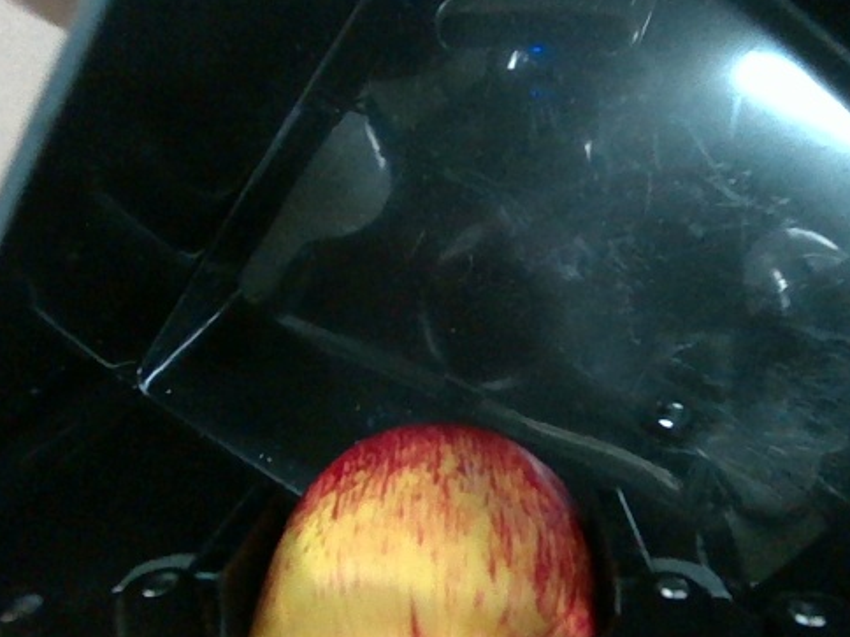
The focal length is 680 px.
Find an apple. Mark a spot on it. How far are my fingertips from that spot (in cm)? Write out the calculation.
Where the fingertips would meet: at (435, 536), depth ≈ 16.4 cm
Apple: at (431, 569), depth ≈ 11.2 cm
Forward = object depth - fingertip depth = 11.2 - 16.4 = -5.2 cm
Right of the fingertips ≈ 0.3 cm
Down from the fingertips ≈ -1.4 cm
Total distance = √(forward² + right² + down²) = √((-5.2)² + 0.3² + (-1.4)²) = 5.4 cm
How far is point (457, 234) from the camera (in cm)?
20.4
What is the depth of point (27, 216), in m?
0.11
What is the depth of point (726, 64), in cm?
18.0
